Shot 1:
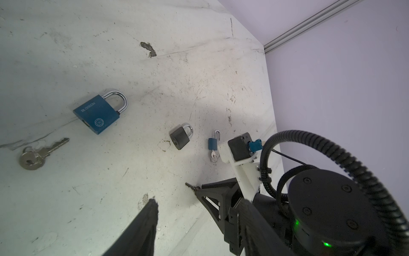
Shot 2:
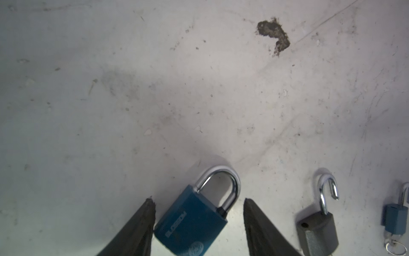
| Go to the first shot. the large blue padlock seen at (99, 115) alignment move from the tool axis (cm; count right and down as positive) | -12.9, -1.6 |
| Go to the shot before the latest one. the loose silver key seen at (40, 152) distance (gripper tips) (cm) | 18.6 |
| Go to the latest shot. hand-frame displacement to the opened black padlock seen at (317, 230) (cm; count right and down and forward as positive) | +10.0, +4.0, +0.9 |
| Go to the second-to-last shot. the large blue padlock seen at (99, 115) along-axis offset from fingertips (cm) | 11.3 |
